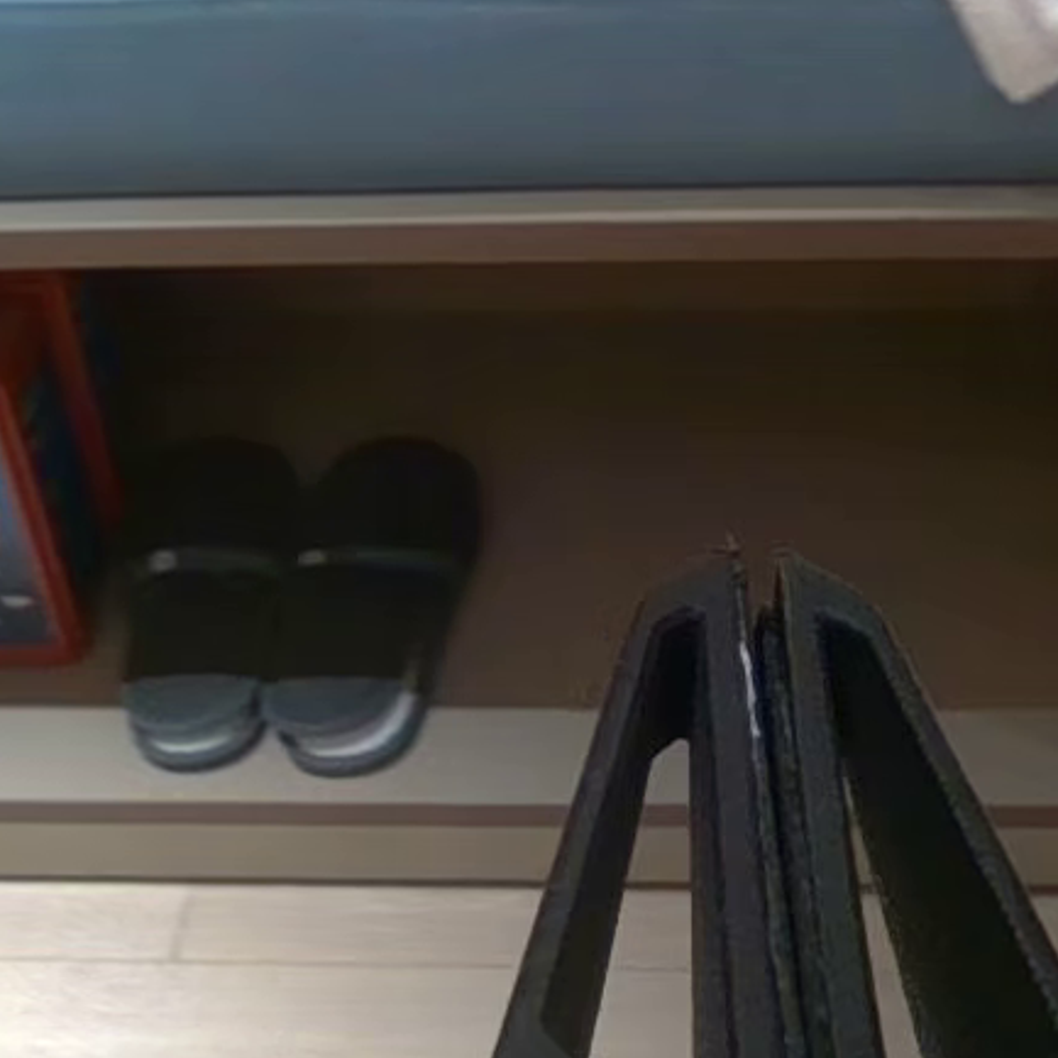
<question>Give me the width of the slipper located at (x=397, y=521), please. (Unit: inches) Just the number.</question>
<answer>4.1</answer>
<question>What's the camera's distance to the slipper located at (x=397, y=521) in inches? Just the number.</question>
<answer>39.5</answer>
